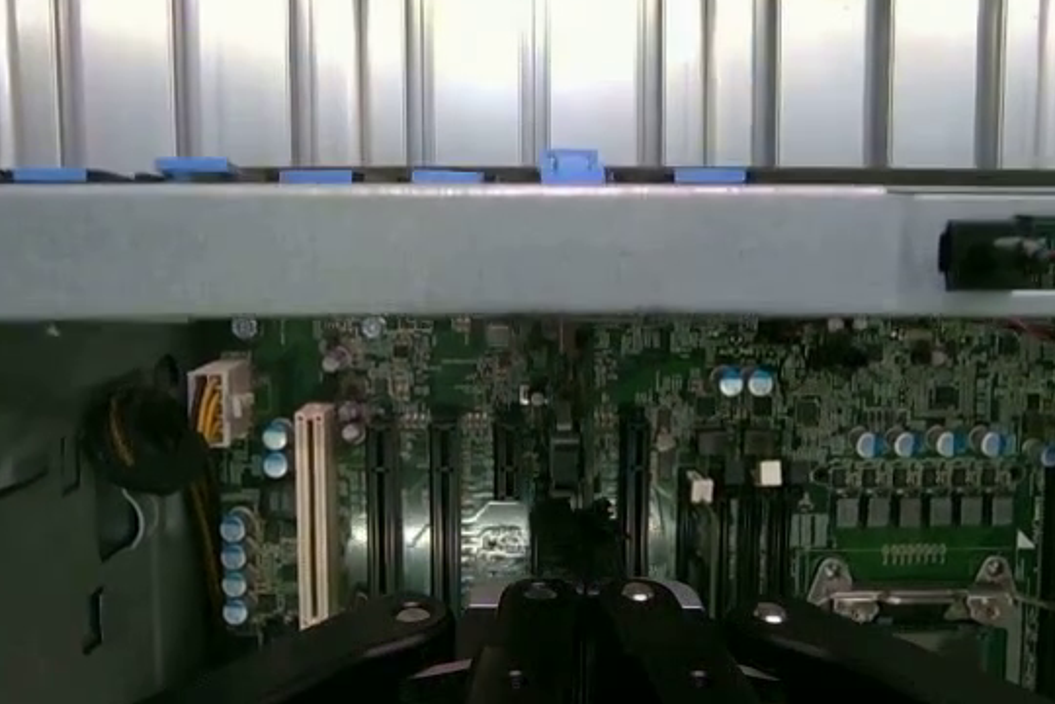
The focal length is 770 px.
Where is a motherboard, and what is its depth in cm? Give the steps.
Location: (854, 466)
Opposite edges: (221, 497), (1043, 501)
Size in the image = √((1043 − 221)² + (501 − 497)²) = 822 px
True size ≈ 27.3 cm
Depth = focal length × true size ÷ size in the image = 770 × 27.3 ÷ 822 = 25.6 cm
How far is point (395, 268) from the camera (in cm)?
9.7
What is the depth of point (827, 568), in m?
0.255
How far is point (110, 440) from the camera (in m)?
0.186
